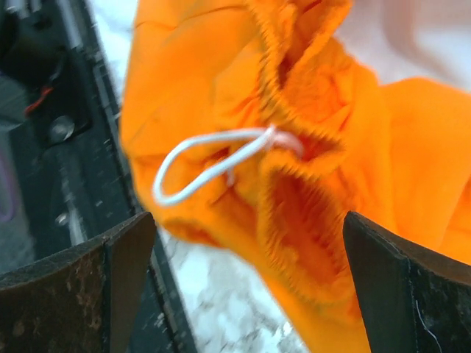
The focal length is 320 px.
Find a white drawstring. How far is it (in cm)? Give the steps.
Location: (268, 137)
Opposite edges: (154, 181), (287, 132)
Size in the image = sqrt((287 - 154)^2 + (181 - 132)^2) = 142 px
Physical size: about 7.9 cm
Depth = focal length * physical size / size in the image = 320 * 7.9 / 142 = 17.8 cm
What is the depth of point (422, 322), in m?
0.077
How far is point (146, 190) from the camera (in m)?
0.294
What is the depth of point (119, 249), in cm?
11.2
